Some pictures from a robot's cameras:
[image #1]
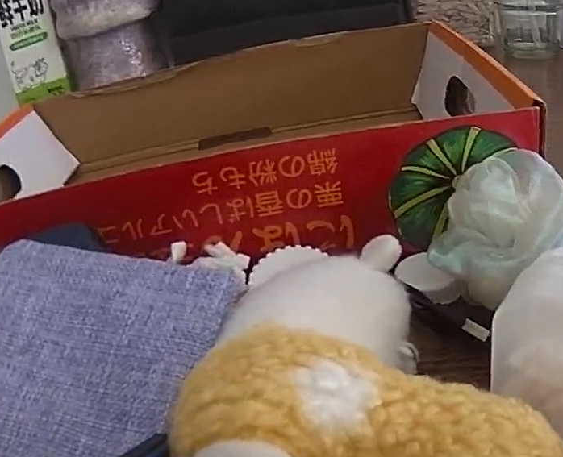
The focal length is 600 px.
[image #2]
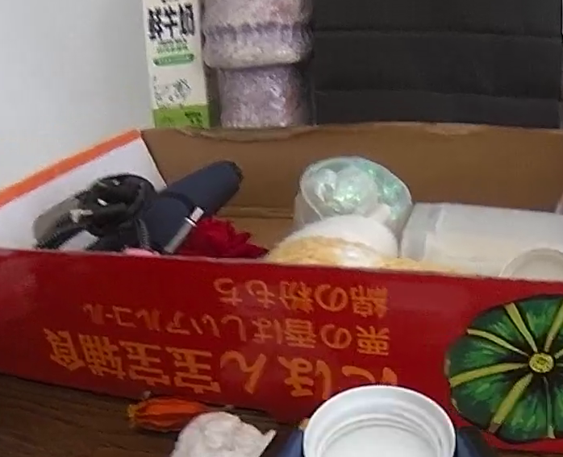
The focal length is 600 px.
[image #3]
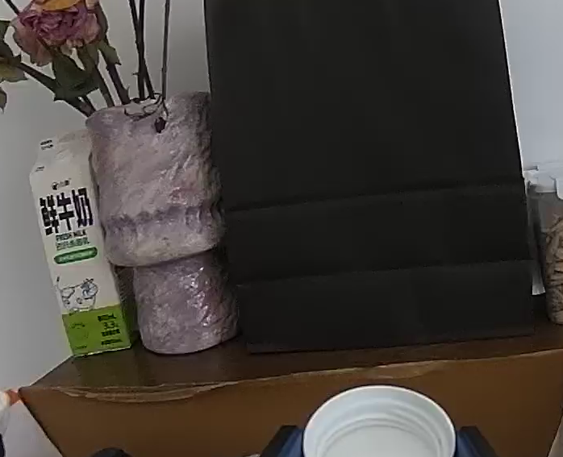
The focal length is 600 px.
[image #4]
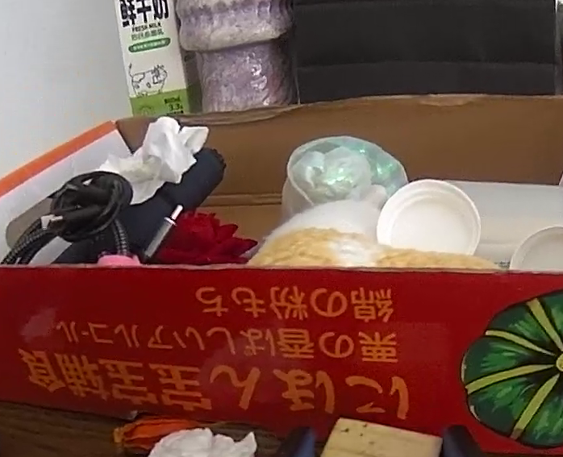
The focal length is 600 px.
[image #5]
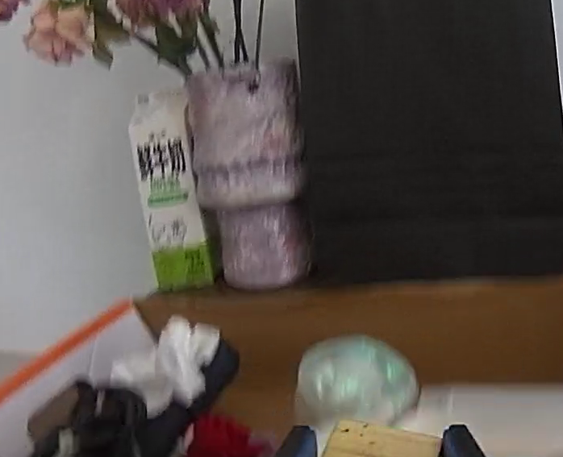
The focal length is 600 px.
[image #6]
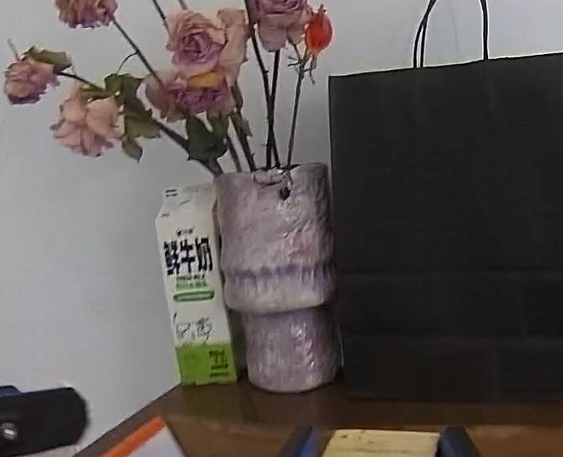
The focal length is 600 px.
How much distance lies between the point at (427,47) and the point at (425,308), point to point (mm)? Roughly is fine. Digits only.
282
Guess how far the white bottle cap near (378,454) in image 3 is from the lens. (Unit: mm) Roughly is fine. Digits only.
132
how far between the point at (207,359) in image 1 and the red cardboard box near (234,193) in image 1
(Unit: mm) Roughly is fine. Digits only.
117
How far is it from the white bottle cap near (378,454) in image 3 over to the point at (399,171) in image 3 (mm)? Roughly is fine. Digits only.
362
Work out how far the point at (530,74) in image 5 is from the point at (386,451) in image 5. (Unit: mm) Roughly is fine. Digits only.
453
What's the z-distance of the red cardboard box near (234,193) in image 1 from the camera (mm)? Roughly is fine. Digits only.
246
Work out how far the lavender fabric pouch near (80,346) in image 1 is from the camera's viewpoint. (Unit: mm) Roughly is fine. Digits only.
186
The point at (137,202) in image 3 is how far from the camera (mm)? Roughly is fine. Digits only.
535
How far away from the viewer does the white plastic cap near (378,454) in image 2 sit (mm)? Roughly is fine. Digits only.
132
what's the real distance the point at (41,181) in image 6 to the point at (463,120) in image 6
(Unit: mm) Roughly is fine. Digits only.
669
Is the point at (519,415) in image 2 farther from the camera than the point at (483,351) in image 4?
yes
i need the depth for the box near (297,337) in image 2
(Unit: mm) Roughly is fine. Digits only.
201
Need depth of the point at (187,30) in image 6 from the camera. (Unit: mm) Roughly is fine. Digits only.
517
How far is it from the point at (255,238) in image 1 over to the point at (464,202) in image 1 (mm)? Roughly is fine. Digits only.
91
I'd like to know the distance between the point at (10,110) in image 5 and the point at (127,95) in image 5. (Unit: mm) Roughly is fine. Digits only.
251
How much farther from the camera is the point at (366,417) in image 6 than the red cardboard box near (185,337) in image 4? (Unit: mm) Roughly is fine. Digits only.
366
